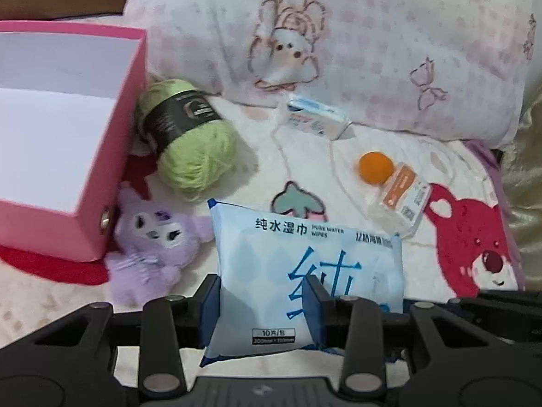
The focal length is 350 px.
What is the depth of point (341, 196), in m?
0.40
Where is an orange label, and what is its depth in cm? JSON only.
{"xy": [395, 195], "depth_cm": 39.0}
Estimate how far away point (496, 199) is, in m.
0.47
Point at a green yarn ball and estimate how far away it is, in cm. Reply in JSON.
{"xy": [191, 144], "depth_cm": 31.1}
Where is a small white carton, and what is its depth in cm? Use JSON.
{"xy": [316, 116], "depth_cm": 40.5}
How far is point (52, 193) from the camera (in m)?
0.30
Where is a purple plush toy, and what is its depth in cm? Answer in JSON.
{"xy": [155, 245], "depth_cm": 28.3}
